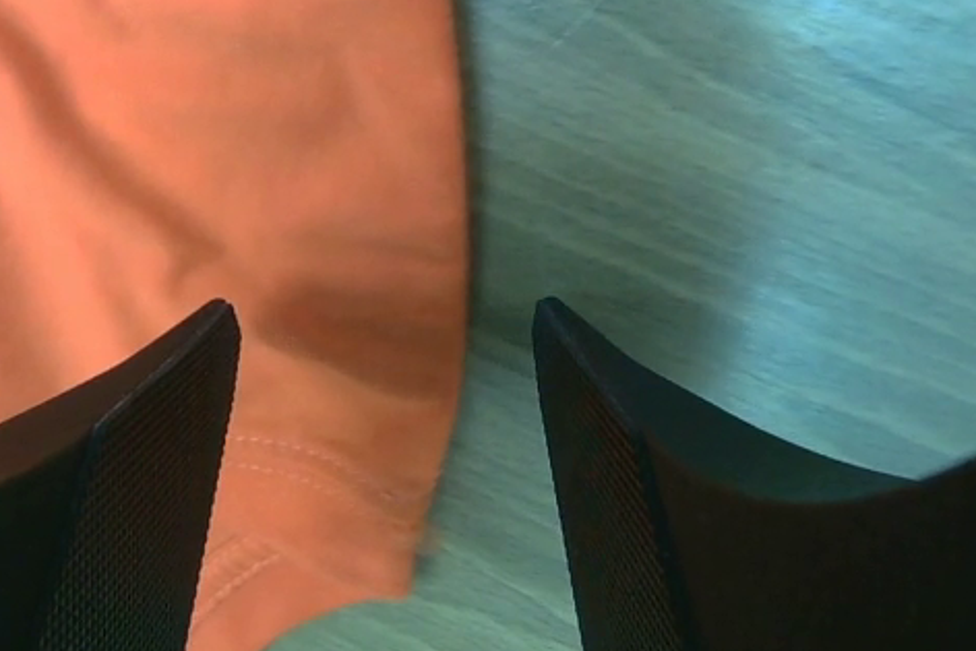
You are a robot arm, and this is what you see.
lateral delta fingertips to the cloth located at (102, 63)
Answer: 55 millimeters to the left
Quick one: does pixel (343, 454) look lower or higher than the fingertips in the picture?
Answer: lower
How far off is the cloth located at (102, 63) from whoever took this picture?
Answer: roughly 160 millimeters
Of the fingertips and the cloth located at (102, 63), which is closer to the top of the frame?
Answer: the cloth located at (102, 63)
